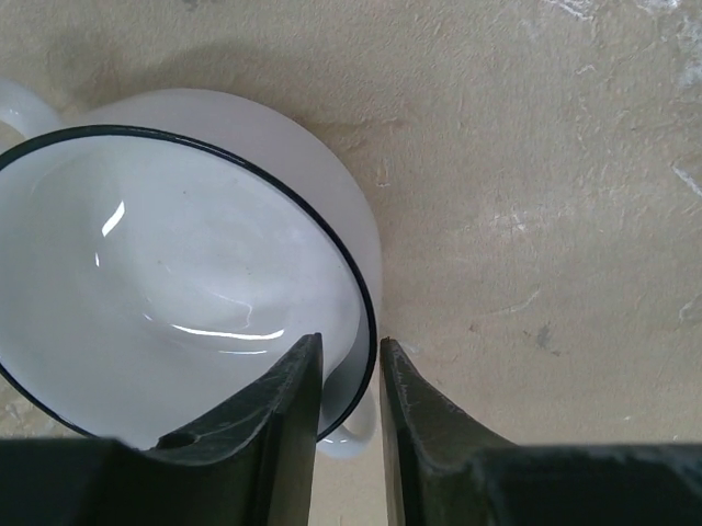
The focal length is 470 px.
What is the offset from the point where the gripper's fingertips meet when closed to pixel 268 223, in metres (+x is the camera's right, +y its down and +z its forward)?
(-0.027, -0.038, 0.007)

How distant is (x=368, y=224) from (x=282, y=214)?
0.091 ft

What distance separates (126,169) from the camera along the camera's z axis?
0.145m

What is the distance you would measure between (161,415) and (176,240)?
5.8cm

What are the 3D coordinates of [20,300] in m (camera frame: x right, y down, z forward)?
(-0.095, 0.011, 0.140)

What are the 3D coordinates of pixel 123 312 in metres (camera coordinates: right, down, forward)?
(-0.077, 0.017, 0.165)

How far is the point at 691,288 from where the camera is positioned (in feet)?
0.553

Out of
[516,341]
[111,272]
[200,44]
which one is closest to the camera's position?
[200,44]

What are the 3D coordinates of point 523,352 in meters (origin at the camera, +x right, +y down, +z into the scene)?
(0.070, 0.036, 0.188)

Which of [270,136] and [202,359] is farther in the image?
[202,359]

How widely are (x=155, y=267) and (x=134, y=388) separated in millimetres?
40

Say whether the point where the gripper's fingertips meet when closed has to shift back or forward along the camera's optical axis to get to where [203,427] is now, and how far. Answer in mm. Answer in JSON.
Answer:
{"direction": "back", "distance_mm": 69}

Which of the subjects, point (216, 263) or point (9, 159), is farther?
point (216, 263)

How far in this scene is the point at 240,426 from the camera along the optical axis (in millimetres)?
80

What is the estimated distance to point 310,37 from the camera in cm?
13.5

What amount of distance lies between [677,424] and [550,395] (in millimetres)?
63

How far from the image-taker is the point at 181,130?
118mm

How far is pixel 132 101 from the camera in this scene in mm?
139

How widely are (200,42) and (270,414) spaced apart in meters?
0.109

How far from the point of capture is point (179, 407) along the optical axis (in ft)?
0.529

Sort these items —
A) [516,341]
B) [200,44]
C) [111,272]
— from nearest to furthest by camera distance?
[200,44] < [111,272] < [516,341]

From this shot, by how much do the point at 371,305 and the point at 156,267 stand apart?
0.078 meters

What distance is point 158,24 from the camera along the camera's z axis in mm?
136

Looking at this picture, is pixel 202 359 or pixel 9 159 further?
pixel 202 359

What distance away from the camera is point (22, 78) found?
0.482 ft

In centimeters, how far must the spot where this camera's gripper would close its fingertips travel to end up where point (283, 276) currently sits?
3.5

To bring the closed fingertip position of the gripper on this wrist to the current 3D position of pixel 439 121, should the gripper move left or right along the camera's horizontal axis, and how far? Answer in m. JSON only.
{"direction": "right", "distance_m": 0.027}
